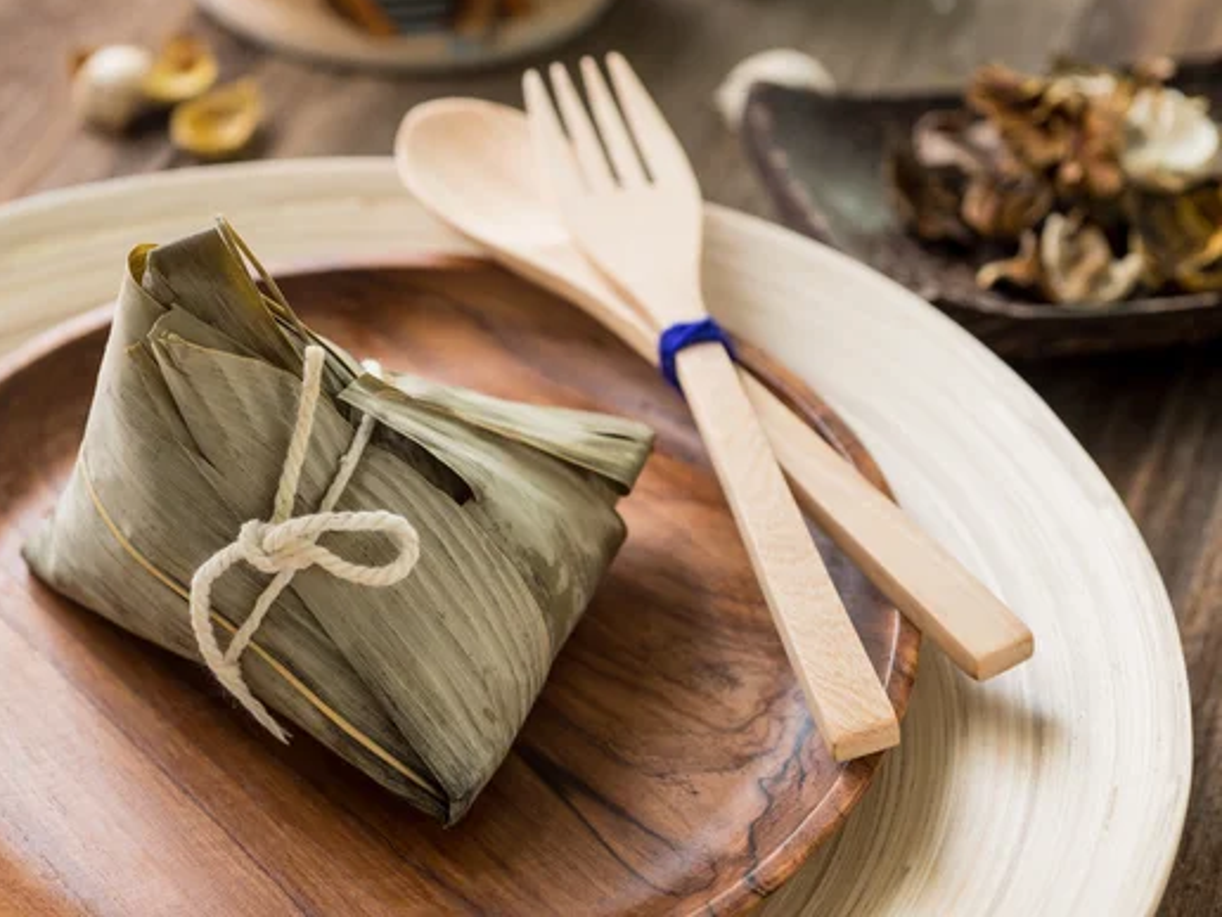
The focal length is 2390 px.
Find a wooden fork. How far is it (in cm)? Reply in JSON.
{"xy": [661, 278], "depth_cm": 48.3}
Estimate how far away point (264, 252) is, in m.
0.501
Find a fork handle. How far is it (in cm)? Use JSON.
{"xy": [789, 562], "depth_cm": 41.6}
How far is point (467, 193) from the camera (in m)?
0.506
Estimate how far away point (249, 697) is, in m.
0.403
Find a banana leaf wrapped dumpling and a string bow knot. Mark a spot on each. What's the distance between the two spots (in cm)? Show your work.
Banana leaf wrapped dumpling: at (332, 522), depth ≈ 38.7 cm
String bow knot: at (297, 548), depth ≈ 38.9 cm
Offset across the image ≈ 0.7 cm
Depth offset = 38.9 − 38.7 = 0.2 cm
Distance = √(offset across the image² + depth offset²) = √(0.7² + 0.2²) = 0.7 cm
